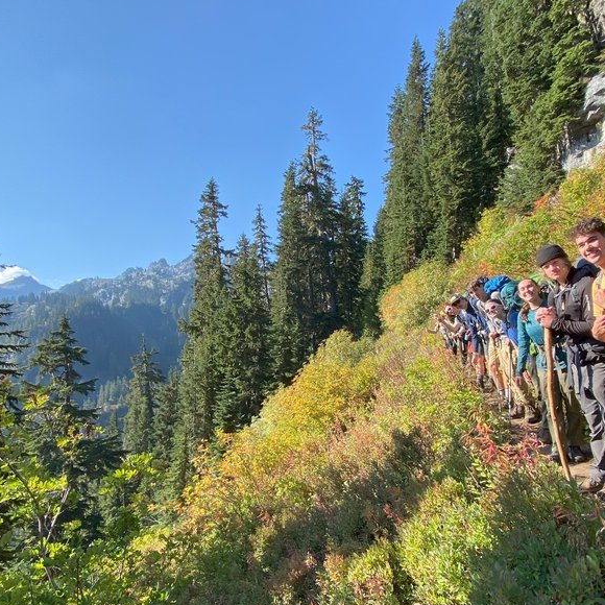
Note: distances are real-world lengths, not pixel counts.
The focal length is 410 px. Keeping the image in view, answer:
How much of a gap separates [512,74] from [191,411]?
3212 centimetres

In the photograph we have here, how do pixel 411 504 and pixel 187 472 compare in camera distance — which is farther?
pixel 187 472

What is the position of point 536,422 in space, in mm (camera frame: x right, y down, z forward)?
(3474, 1800, 5744)

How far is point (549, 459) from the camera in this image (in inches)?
122

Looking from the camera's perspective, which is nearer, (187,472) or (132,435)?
(187,472)

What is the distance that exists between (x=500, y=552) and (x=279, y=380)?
90.1 feet

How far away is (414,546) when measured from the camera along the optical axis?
11.1 feet

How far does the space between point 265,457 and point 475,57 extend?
126 ft

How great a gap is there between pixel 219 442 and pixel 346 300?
86.9 ft

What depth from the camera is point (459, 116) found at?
89.4 feet

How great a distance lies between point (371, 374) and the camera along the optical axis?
11.5 metres

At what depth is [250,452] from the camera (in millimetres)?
10764

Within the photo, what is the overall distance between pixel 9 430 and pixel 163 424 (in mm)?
46099

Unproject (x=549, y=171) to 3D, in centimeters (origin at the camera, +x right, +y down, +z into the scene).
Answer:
(1148, -598, 1892)

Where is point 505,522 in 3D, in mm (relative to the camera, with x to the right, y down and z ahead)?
(1419, 1540, 2663)

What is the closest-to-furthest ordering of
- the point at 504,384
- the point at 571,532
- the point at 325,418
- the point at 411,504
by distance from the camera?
the point at 571,532, the point at 411,504, the point at 504,384, the point at 325,418

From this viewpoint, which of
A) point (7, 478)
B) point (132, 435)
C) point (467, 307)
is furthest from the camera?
point (132, 435)

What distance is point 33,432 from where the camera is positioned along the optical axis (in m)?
3.31

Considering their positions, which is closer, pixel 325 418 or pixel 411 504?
pixel 411 504

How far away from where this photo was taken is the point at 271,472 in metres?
9.25

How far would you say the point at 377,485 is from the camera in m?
5.25

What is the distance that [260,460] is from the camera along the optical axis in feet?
32.3

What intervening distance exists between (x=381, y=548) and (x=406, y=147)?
39.2m
